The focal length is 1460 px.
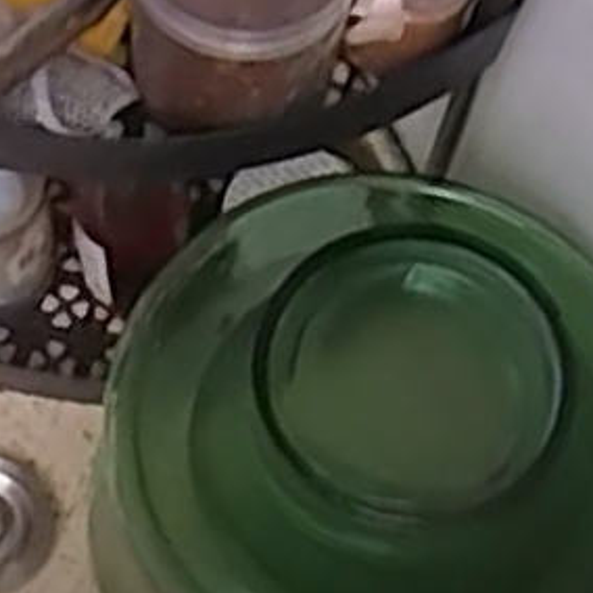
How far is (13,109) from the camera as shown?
55.7cm

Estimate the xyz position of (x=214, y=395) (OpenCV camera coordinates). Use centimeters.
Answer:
(-3.4, 4.1, 59.8)

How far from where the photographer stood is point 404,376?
64.9cm

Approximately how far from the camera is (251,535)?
1.855 ft

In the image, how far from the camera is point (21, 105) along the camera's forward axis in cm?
55.6

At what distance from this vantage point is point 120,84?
0.589 metres

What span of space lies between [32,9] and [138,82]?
0.052m

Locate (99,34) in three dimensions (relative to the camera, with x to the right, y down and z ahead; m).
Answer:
(-0.081, -0.108, 0.593)

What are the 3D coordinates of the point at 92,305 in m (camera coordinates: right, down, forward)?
(-0.123, 0.006, 0.874)

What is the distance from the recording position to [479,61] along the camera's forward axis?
23.96 inches

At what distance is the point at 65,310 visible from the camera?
2.869ft

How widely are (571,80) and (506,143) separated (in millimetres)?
65

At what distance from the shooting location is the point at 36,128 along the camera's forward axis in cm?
55.7

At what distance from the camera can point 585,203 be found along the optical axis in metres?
0.620
